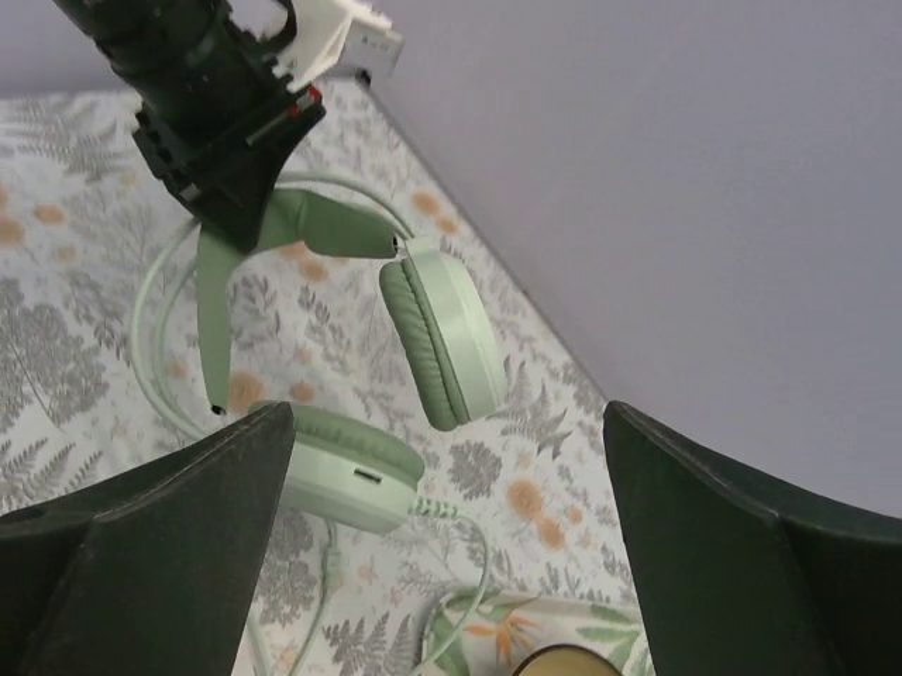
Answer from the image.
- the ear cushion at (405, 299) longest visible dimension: 9.3 cm
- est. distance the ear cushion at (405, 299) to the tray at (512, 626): 33.0 cm
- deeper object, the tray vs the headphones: the tray
